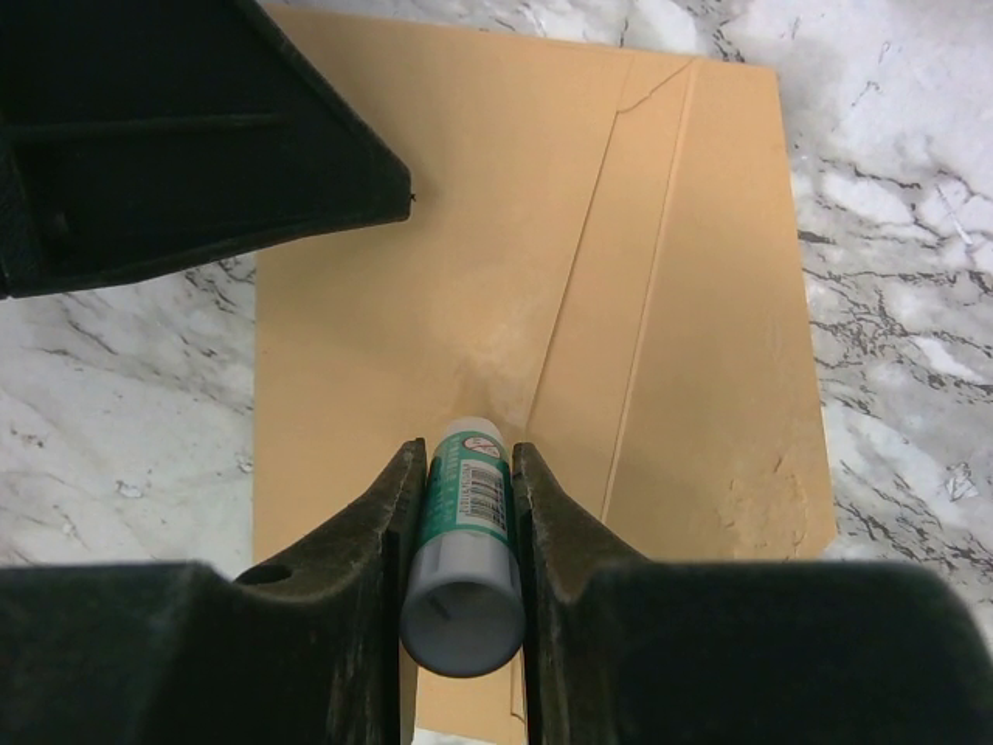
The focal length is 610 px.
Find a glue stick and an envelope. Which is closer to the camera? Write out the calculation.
Glue stick: at (463, 606), depth ≈ 9.0 cm
Envelope: at (587, 286), depth ≈ 16.6 cm
Comparison: 9.0 < 16.6
Answer: glue stick
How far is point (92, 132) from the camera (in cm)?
9.4
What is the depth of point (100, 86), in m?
0.094
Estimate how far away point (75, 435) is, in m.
0.199
